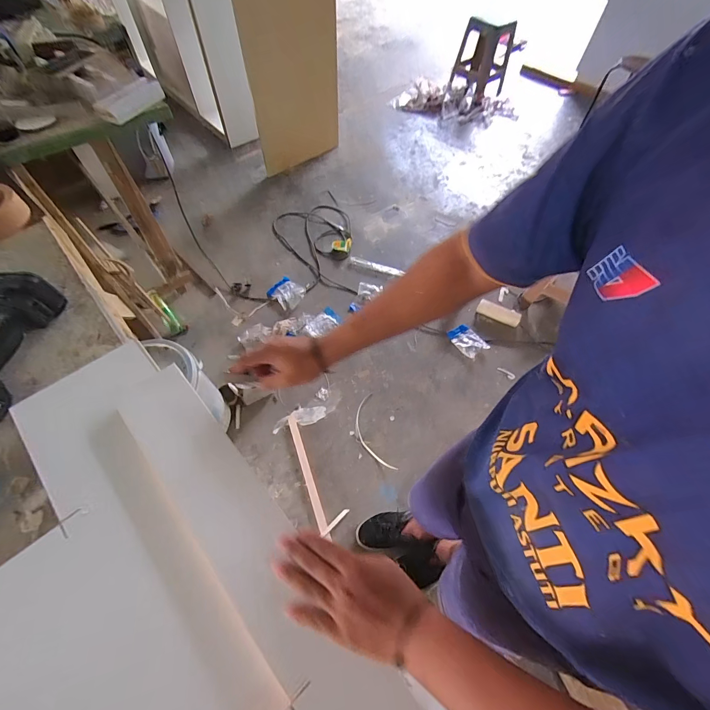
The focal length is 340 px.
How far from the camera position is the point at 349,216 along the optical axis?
6.710 feet

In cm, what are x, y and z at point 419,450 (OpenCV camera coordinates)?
(24.5, 36.1, 128.1)

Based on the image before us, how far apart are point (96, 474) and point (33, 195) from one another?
0.882 metres

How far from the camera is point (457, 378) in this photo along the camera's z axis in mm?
1523

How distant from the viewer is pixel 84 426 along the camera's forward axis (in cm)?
46.2

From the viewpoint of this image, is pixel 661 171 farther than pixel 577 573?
No

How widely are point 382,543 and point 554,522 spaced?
0.981 meters

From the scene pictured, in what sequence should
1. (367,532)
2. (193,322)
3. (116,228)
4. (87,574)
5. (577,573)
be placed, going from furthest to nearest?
1. (116,228)
2. (193,322)
3. (367,532)
4. (87,574)
5. (577,573)

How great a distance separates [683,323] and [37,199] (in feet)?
4.220

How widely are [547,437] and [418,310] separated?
207mm

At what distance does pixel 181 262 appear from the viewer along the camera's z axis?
163.2 cm

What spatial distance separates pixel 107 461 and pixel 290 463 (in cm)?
86.0

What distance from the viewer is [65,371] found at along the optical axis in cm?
55.2

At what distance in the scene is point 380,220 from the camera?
2.081 m

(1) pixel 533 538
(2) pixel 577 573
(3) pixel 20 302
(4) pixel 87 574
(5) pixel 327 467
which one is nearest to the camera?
(2) pixel 577 573

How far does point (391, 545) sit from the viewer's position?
1.119 meters

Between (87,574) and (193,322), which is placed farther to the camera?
(193,322)

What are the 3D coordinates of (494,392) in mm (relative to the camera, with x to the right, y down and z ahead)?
(595, 160, 1453)

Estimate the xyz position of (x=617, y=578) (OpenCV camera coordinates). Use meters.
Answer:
(0.162, 0.138, 0.209)

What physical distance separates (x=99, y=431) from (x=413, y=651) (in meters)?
0.457

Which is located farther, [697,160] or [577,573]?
[577,573]

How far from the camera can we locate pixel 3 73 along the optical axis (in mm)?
891

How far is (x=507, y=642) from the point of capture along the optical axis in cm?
49.0
